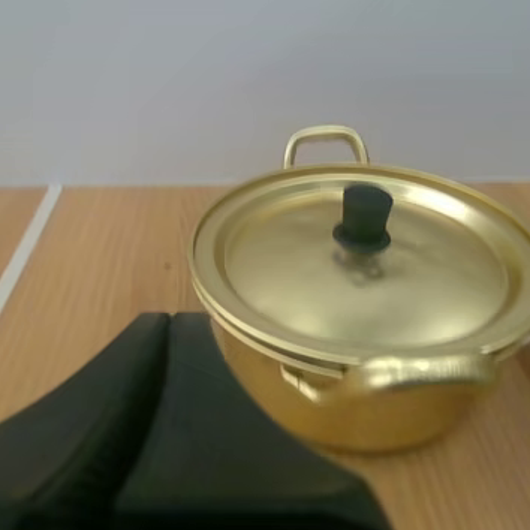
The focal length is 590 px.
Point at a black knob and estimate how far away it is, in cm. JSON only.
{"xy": [366, 207], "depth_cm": 26.7}
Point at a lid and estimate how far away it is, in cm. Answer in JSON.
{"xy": [349, 264], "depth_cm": 26.4}
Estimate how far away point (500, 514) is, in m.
0.24
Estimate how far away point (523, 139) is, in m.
0.48
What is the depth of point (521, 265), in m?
0.26
